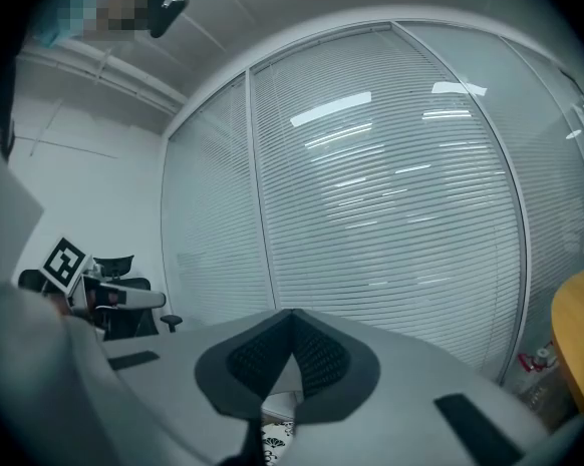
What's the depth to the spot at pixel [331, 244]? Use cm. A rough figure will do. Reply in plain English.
Depth: 55 cm.
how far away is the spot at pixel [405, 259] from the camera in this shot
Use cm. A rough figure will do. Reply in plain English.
About 44 cm from the camera.
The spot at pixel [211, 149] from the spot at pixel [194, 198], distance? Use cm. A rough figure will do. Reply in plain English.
The distance is about 35 cm.
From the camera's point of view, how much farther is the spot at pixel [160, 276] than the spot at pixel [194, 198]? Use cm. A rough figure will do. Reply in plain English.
That's about 18 cm.
